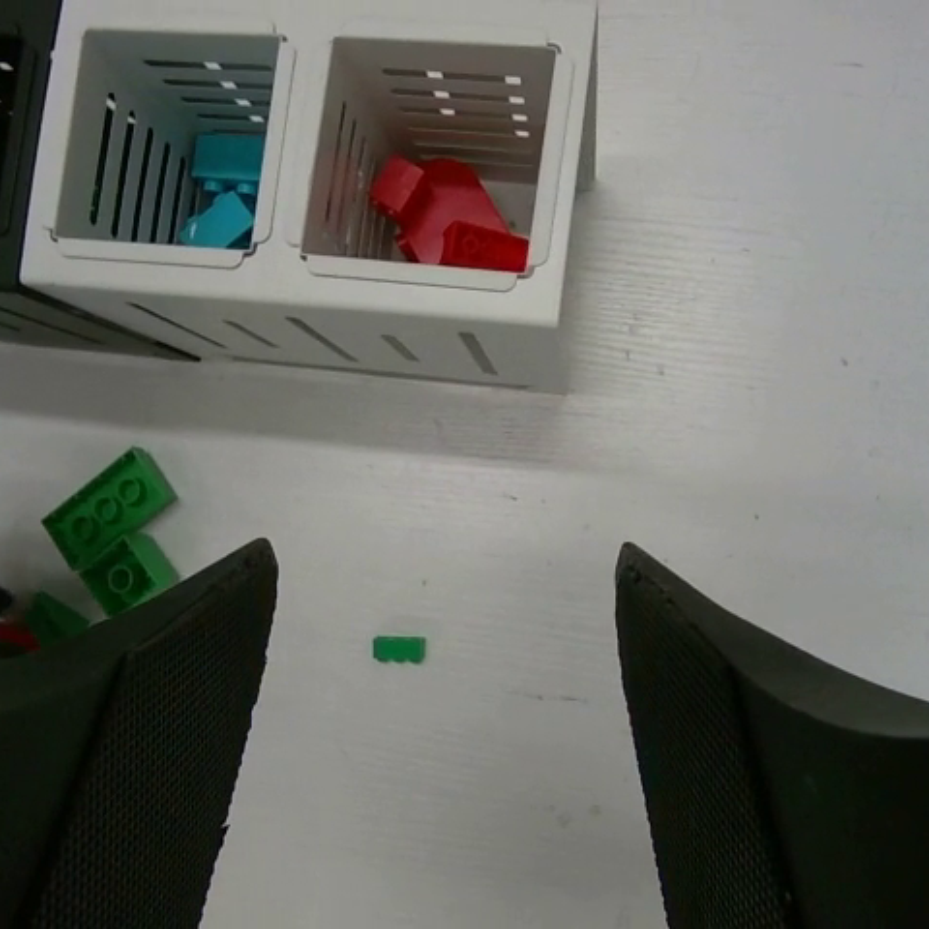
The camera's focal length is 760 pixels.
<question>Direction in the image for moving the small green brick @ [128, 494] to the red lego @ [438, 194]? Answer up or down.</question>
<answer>up</answer>
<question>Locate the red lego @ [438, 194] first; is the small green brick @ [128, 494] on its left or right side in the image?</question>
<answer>left</answer>
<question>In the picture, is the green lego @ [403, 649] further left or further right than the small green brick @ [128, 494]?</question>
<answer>right</answer>
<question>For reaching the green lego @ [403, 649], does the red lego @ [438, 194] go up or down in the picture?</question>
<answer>down</answer>
